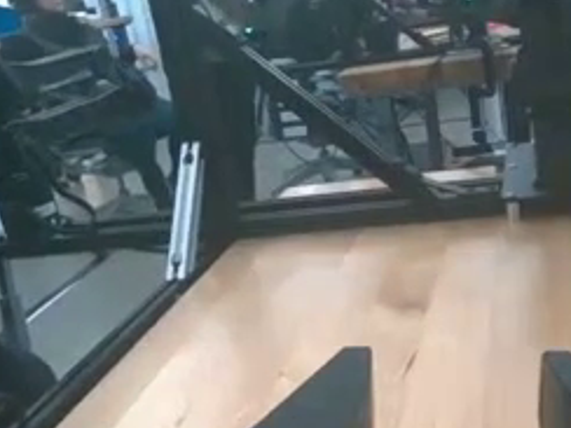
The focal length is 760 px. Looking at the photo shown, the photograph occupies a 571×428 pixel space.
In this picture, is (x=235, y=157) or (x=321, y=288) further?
(x=235, y=157)

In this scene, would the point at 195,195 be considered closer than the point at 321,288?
No

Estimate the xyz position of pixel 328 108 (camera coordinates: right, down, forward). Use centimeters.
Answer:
(4.9, -11.2, 82.7)

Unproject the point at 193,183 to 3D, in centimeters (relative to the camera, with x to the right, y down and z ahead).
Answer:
(-9.5, -3.1, 83.0)

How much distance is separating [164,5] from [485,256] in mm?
413

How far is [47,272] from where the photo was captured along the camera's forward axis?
34.63 inches

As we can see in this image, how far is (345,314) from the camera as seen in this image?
0.609m

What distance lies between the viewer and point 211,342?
609 mm

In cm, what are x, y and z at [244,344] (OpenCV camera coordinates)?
(-3.0, 10.2, 59.0)

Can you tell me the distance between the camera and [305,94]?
82.9cm

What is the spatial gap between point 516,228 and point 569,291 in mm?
176

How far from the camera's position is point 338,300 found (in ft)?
2.097

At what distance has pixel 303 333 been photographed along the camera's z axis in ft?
1.934

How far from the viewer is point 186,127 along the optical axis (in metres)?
0.839

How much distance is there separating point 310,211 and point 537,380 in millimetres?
430

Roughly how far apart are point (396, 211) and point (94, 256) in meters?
0.358

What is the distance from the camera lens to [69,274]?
2.817ft

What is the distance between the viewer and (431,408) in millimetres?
441

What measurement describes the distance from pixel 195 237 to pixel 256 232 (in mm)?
79

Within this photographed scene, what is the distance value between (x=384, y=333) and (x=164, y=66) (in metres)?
0.409
